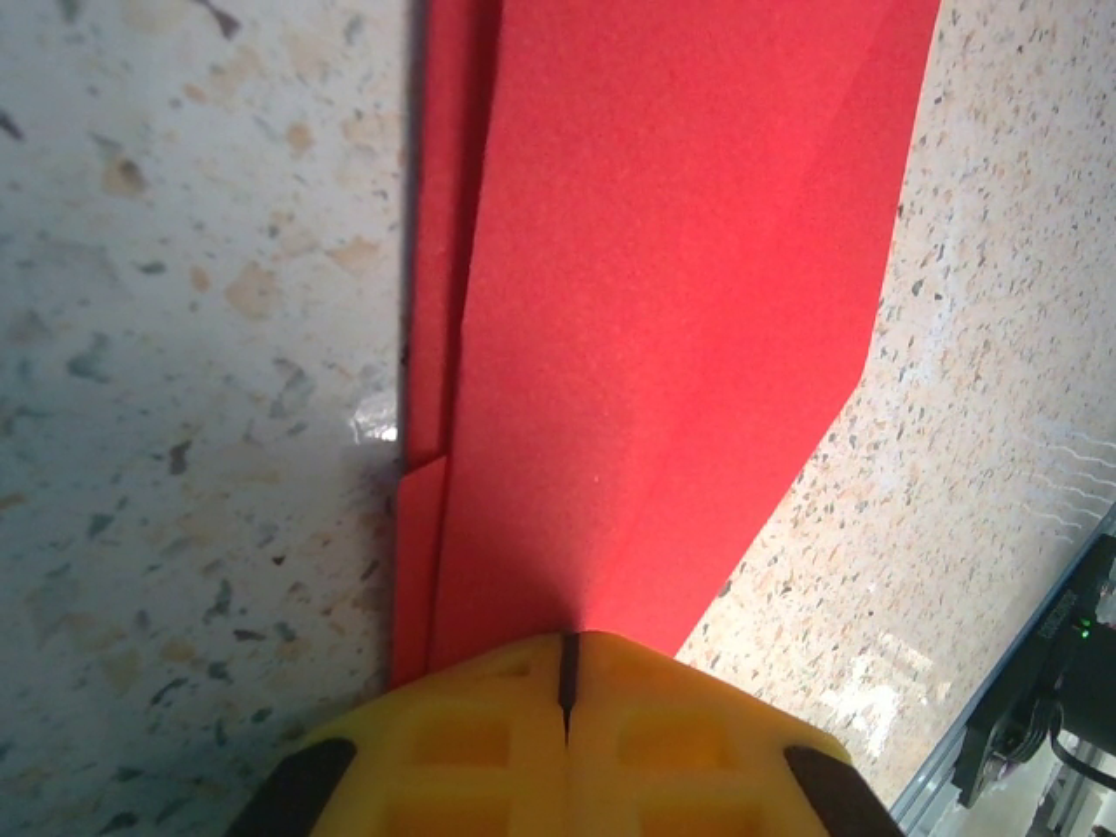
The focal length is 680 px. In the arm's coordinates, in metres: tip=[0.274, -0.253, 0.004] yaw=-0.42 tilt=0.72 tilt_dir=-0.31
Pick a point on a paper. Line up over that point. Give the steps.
Paper: pixel (663, 314)
Where the gripper would land: (558, 660)
Error right in the picture ≈ 0.015 m
Error up in the picture ≈ 0.047 m
Picture right, in the arm's axes = (cos(yaw), sin(yaw)) = (cos(-0.42), sin(-0.42)) = (0.913, -0.408)
Picture up, in the arm's axes = (-sin(yaw), cos(yaw)) = (0.408, 0.913)
Move = error right · picture right + error up · picture up = 0.015 · (0.913, -0.408) + 0.047 · (0.408, 0.913) = (0.033, 0.037) m
Target = tip + move = (0.274, -0.253) + (0.033, 0.037) = (0.307, -0.216) m
Distance to move = √(0.033² + 0.037²) = 0.050 m
Already lined up (within 0.02 m)? 0.050 ≥ 0.02, so no
